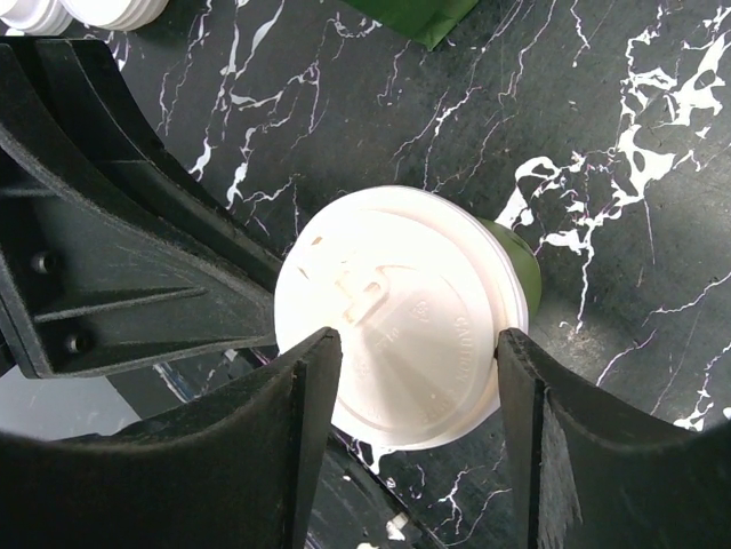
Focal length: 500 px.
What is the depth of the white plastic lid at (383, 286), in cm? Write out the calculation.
Physical span ≈ 8.1 cm
Edge pixels: (328, 207), (479, 424)
Span in pixels = √((479 − 328)² + (424 − 207)²) = 264 px
Distance from the camera = focal length × physical span ÷ span in pixels = 500 × 8.1 ÷ 264 = 15.3 cm
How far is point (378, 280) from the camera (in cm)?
15.0
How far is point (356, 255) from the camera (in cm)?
15.0
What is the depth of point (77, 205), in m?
0.143
